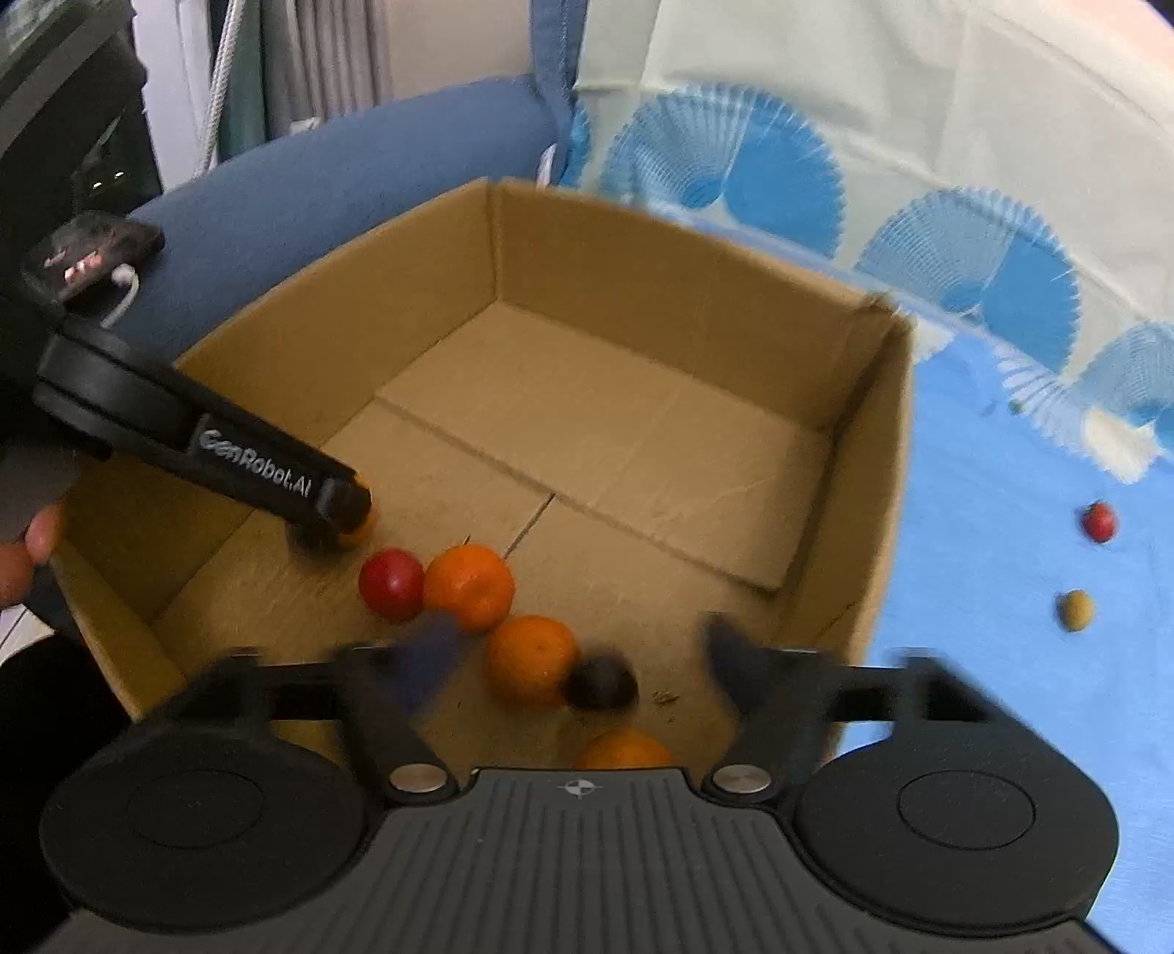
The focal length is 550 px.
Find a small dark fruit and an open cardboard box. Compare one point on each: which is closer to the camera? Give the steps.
Small dark fruit: pixel (600, 683), depth ≈ 19.1 cm
Open cardboard box: pixel (661, 257), depth ≈ 30.9 cm
Depths: 19.1 < 30.9
Closer to the camera: small dark fruit
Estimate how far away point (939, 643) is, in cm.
26.5
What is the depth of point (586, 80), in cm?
48.5
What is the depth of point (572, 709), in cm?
21.6
